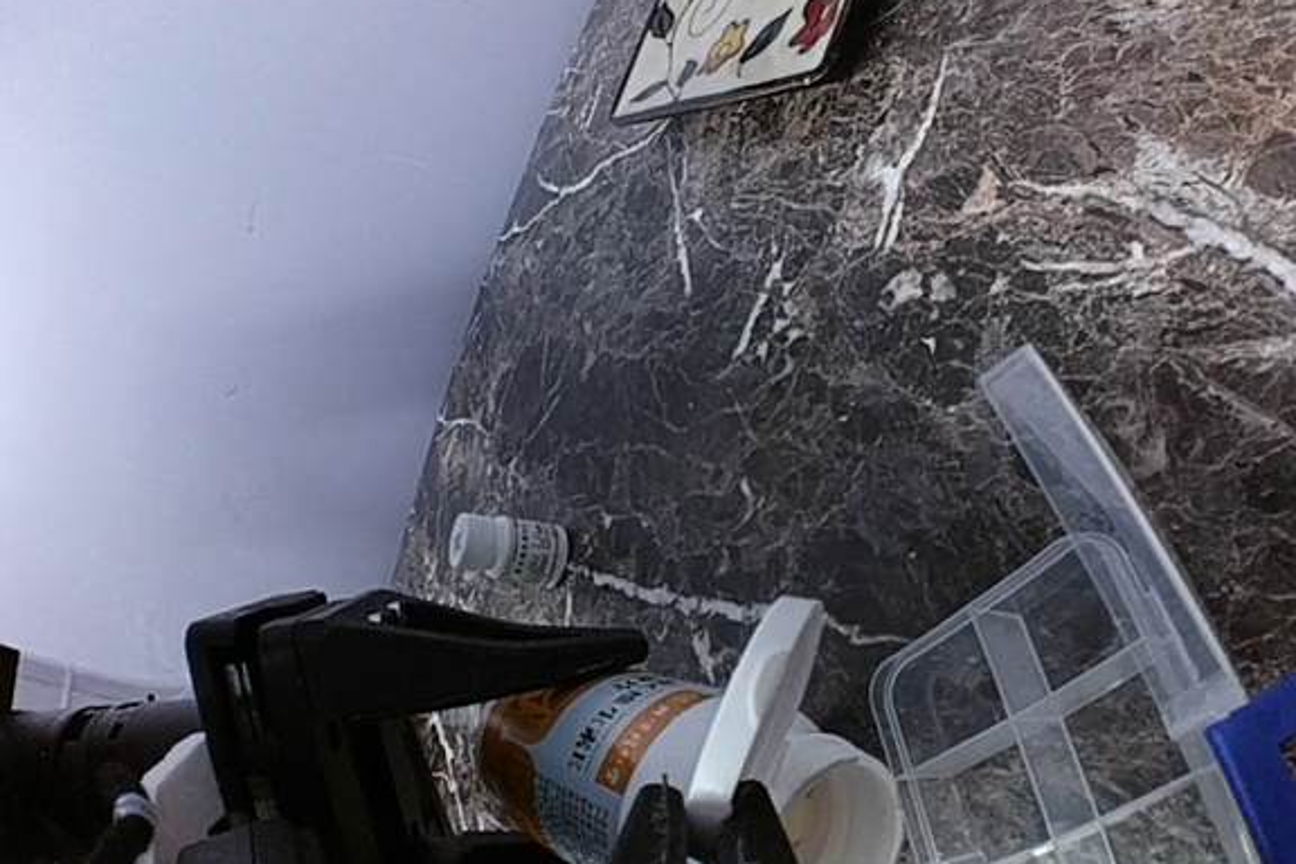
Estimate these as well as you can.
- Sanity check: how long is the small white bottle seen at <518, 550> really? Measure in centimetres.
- 5.4 centimeters
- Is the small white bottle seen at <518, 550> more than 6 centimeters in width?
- no
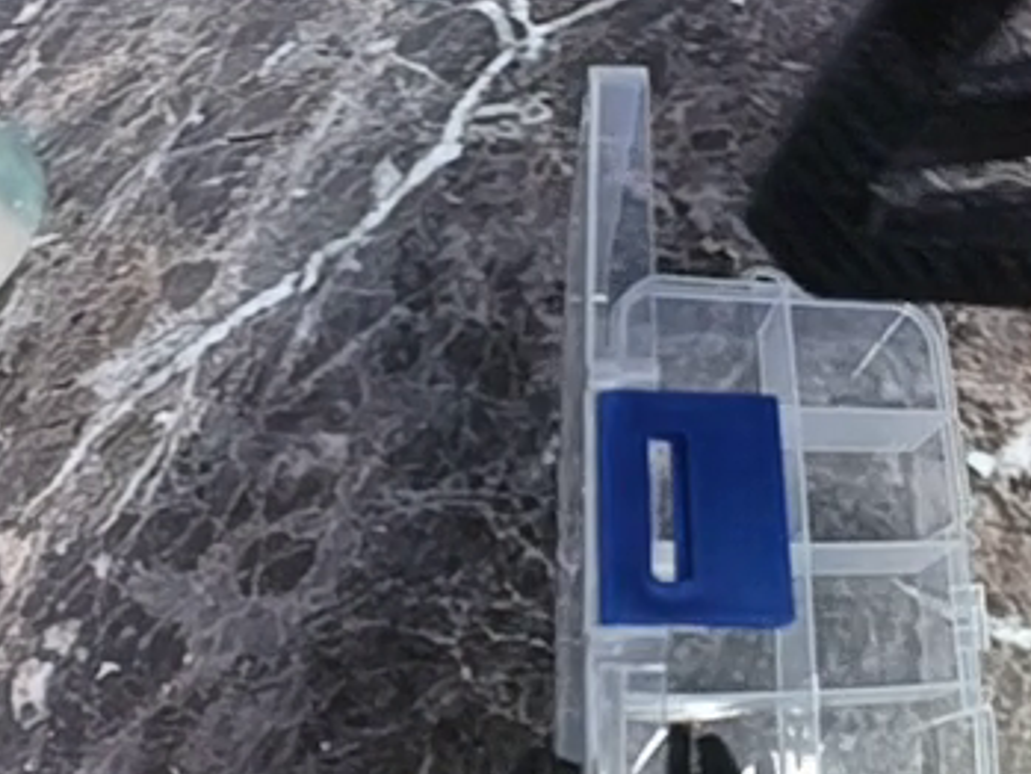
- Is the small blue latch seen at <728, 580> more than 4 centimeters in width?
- no
